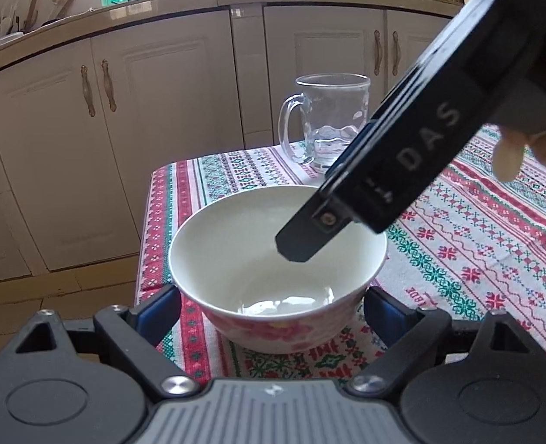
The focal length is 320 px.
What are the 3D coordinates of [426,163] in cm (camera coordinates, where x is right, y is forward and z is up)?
(3.7, 7.2, 1.4)

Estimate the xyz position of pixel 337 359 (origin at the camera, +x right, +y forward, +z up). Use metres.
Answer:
(0.034, 0.157, -0.072)

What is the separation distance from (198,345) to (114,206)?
84.7 centimetres

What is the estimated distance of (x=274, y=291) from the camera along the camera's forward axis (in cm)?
20.3

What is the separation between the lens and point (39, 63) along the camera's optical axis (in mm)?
614

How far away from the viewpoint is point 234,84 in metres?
0.814

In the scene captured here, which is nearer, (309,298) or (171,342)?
(171,342)

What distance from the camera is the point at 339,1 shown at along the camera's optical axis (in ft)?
2.355

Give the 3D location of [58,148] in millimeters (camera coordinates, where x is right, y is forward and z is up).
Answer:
(-603, 752, 201)

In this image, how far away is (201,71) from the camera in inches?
30.37

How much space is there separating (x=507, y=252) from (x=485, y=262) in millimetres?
28

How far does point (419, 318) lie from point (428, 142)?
6.5cm

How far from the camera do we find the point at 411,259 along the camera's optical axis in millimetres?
218

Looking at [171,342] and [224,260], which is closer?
[171,342]

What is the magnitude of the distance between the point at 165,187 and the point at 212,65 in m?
0.563

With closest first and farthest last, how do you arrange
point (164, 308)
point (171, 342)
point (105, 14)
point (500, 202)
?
point (164, 308) < point (171, 342) < point (500, 202) < point (105, 14)

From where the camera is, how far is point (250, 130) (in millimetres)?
895

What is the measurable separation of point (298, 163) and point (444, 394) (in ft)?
1.104

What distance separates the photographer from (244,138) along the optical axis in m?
0.901

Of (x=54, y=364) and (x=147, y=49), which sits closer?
(x=54, y=364)

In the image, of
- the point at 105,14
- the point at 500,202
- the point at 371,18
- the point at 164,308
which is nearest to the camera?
the point at 164,308

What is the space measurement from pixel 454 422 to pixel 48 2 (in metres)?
1.508

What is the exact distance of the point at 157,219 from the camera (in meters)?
0.292
